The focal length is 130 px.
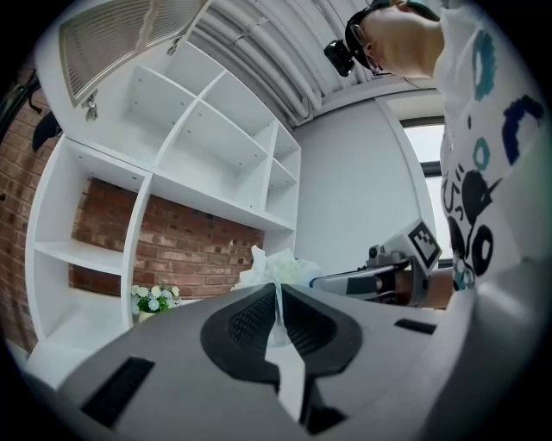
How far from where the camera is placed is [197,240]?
60.3 centimetres

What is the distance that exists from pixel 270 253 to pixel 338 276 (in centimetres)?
72.5

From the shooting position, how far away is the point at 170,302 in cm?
34.7

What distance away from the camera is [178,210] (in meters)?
0.54

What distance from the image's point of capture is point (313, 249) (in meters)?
0.99

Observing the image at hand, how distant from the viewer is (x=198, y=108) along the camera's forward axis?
35.7 cm

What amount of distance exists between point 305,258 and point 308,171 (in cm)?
81.8

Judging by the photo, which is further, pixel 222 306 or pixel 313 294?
pixel 313 294

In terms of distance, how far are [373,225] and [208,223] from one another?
1034 millimetres

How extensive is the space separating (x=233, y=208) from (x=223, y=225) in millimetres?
302

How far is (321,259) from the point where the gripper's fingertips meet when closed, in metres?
0.92

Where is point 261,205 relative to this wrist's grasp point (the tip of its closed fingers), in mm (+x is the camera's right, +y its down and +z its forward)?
(-70, -117, 450)

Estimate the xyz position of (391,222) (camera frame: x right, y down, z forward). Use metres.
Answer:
(0.757, 0.017, 0.694)

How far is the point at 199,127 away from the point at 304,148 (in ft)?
3.82

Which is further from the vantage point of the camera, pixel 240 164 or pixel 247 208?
pixel 240 164

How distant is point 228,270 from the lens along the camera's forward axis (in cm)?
73.2

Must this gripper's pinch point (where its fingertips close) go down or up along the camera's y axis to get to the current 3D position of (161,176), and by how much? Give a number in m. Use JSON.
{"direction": "up", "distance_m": 0.170}

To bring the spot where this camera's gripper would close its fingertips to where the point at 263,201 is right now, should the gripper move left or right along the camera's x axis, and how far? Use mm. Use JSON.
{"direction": "left", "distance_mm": 64}

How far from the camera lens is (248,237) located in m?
0.87

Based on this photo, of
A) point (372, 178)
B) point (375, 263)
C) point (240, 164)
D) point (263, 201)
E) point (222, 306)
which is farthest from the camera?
point (372, 178)

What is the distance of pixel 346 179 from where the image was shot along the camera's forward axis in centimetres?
96.2

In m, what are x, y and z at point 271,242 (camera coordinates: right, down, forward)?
(-0.032, 0.149, 0.853)

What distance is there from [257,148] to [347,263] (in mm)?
899

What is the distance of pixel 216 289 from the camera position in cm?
65.9

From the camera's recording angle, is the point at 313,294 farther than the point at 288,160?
No

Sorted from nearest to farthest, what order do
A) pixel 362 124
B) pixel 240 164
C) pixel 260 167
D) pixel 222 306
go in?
1. pixel 222 306
2. pixel 260 167
3. pixel 240 164
4. pixel 362 124

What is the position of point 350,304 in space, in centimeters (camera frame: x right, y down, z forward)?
(4.3, 4.9, 6.1)
